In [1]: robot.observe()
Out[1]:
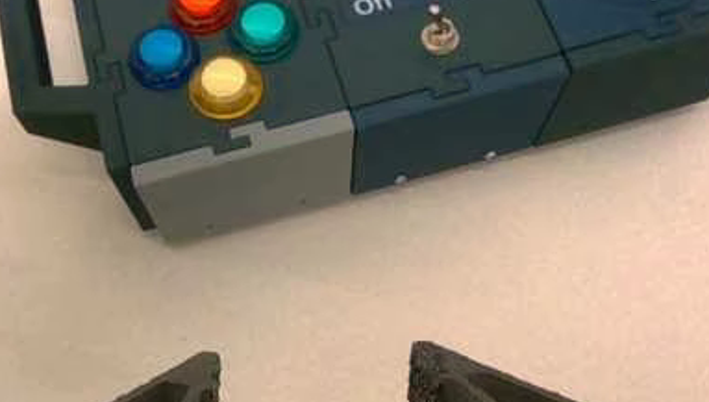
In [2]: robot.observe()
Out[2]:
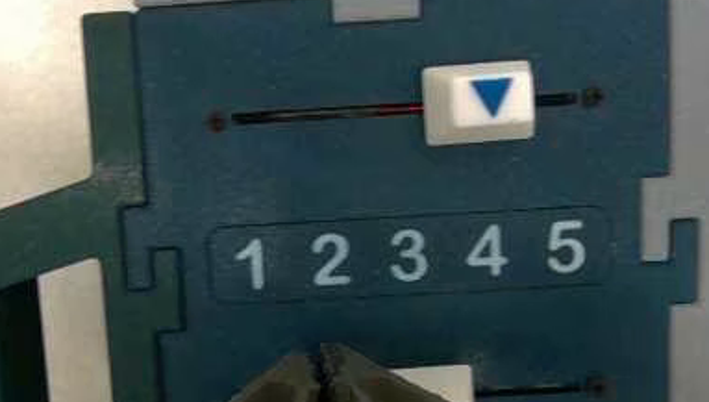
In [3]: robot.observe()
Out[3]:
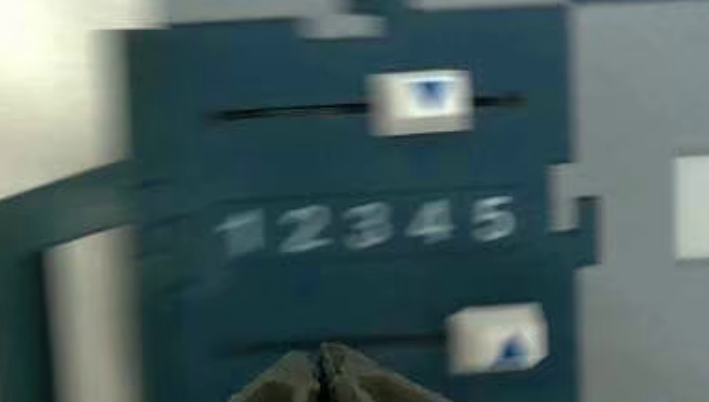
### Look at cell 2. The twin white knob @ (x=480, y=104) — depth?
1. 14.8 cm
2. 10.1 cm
1

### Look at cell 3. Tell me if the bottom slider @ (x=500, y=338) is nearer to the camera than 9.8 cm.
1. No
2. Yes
1

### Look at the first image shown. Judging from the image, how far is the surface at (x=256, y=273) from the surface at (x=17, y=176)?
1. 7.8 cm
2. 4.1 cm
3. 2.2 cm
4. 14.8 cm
4

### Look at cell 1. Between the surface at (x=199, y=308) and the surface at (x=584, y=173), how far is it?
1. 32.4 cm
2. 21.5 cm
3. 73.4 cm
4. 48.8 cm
2

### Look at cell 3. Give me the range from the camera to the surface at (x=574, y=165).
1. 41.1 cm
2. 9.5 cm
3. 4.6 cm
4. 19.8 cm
4

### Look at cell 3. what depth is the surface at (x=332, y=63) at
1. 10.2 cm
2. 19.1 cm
2

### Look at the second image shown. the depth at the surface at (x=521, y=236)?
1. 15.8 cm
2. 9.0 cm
1

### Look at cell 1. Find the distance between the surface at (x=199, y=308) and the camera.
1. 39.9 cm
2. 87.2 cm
1

